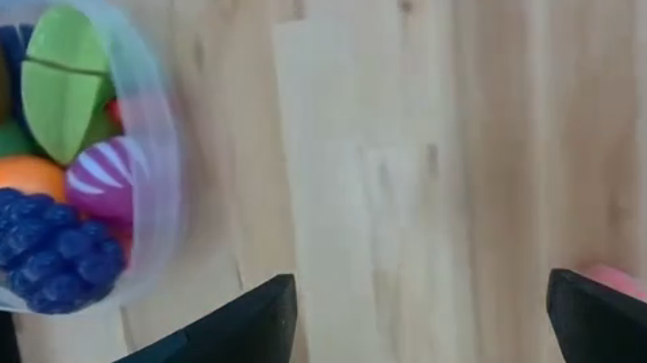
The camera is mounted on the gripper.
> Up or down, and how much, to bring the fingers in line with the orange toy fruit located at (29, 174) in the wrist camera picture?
Up 1 millimeter.
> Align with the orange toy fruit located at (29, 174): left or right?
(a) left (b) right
a
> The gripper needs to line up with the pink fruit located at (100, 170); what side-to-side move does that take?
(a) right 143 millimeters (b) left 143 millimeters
b
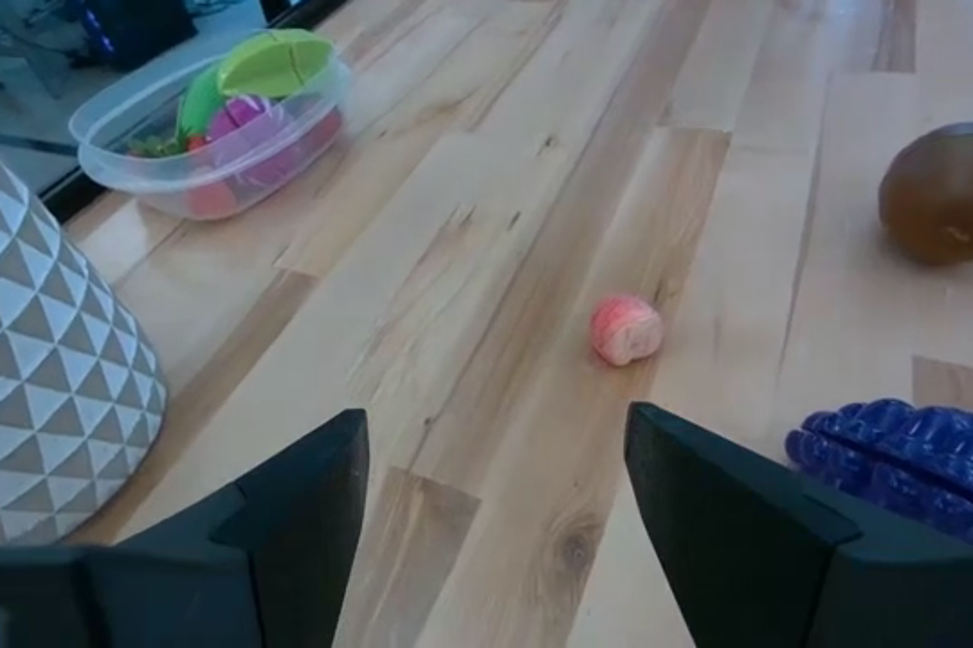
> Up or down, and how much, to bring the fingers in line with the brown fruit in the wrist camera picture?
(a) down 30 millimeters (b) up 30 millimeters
b
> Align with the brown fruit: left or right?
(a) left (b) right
b
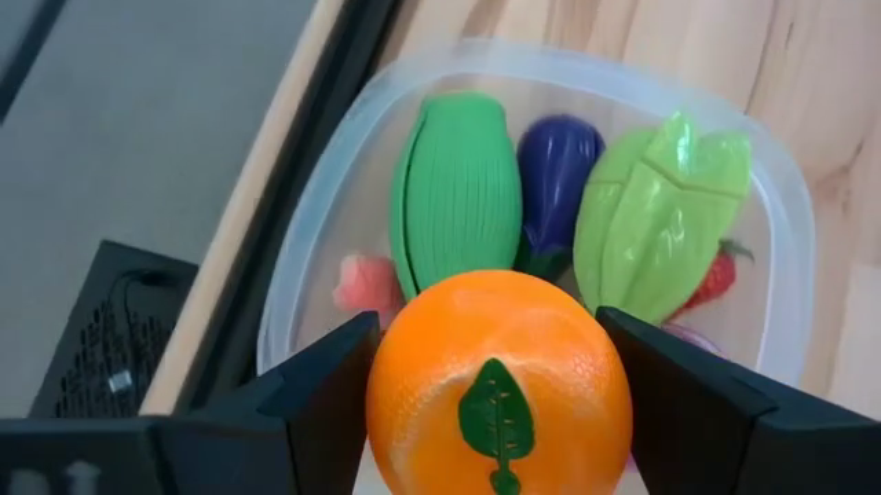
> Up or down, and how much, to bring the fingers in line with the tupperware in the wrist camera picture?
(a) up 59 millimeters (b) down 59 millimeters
a
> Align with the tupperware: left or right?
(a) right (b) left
a
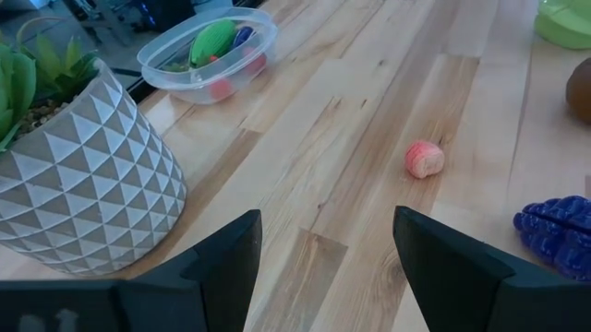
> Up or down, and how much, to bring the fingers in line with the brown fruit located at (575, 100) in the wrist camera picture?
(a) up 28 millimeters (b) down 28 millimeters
a
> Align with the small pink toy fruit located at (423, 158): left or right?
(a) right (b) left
a
